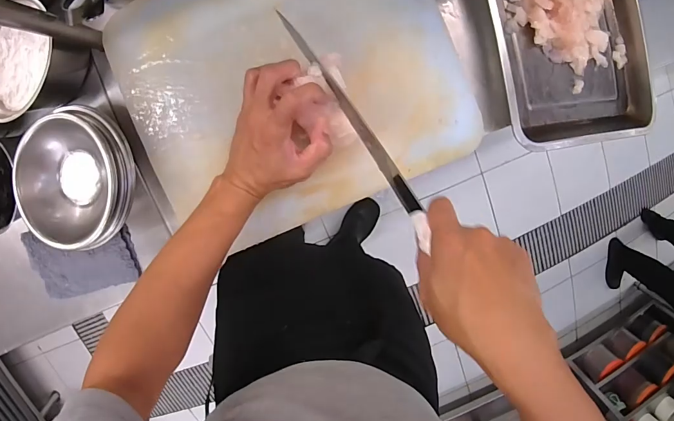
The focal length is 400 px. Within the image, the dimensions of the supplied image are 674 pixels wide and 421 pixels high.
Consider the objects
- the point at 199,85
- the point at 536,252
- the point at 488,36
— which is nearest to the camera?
the point at 199,85

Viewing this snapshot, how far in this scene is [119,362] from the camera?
28.2 cm

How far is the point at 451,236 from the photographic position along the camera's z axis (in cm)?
28.0

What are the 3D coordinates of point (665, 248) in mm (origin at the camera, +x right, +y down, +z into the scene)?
(1594, 165, 1416)

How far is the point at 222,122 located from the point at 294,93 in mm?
144

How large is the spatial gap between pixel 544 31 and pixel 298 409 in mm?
529

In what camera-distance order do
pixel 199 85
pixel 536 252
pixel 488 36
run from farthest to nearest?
1. pixel 536 252
2. pixel 488 36
3. pixel 199 85

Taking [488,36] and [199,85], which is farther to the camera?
[488,36]

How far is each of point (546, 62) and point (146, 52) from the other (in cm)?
52.5

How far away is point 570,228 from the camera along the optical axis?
1.47 metres

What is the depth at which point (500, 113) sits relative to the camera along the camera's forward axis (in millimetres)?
496

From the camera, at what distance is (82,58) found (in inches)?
16.58

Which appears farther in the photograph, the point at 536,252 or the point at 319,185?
the point at 536,252

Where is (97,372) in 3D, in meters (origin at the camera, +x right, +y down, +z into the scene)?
(-0.209, 0.141, 0.280)

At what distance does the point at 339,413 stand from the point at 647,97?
24.28 inches

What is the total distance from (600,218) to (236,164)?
1.64 meters

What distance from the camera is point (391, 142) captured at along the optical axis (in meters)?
0.46

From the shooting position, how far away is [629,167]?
1374mm

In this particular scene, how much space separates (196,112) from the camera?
43.1 centimetres

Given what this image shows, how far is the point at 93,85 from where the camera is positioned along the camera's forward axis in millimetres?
443

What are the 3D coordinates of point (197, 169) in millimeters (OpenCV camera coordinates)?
(-165, -49, 447)

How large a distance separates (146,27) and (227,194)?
0.24 metres
